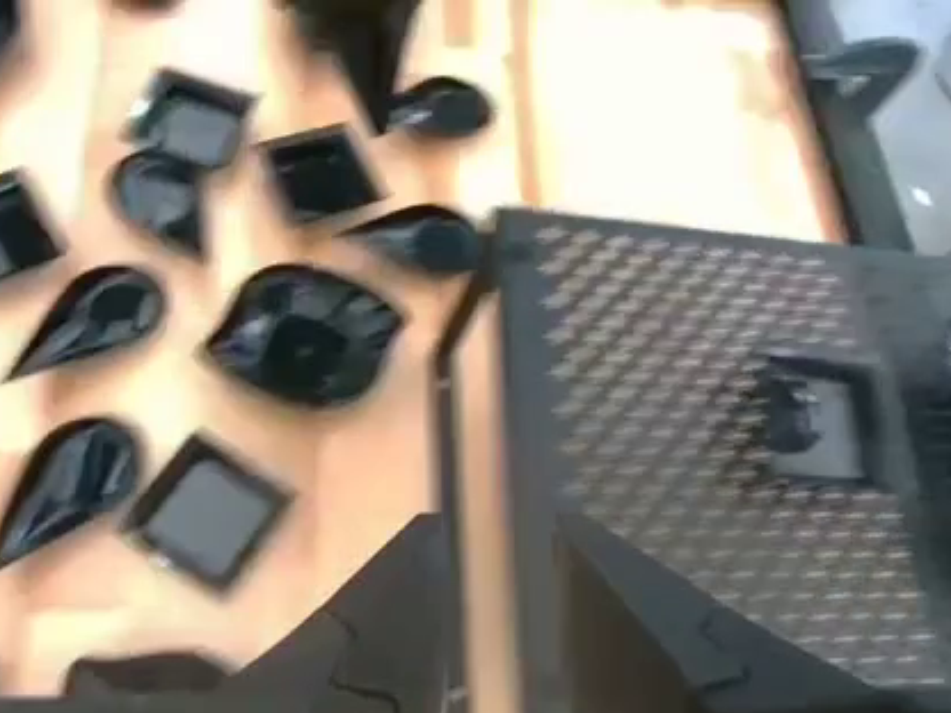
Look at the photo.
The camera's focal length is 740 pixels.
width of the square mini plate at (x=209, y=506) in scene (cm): 6.1
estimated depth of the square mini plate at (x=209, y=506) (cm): 37.2
